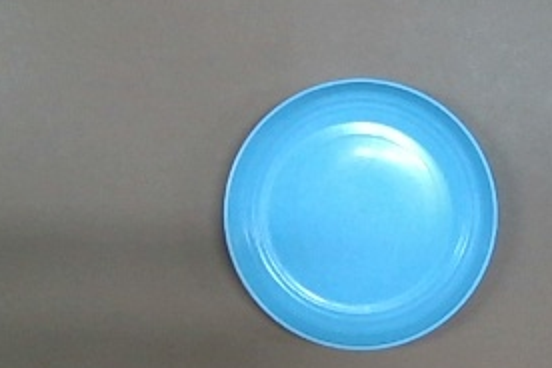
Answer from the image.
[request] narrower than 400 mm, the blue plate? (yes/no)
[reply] yes
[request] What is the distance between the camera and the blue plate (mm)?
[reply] I'd estimate 574 mm.
